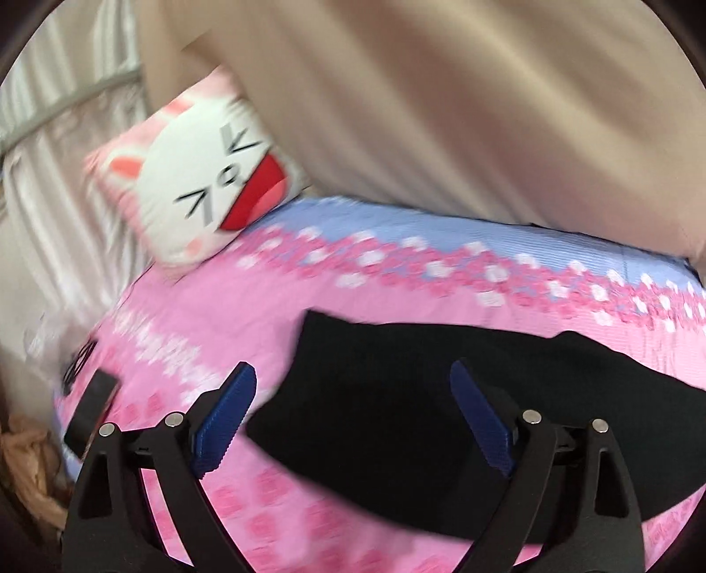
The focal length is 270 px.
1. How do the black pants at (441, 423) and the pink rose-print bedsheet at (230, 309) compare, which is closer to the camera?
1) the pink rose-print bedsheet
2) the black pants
2
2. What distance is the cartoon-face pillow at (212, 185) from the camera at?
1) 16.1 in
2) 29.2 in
1
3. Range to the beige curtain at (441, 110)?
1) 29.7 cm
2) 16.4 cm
1
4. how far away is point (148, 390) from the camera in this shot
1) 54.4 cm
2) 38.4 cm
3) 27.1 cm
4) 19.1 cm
3
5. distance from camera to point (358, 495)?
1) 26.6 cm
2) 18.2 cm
2
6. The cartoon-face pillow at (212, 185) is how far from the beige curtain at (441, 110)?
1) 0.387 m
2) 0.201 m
1
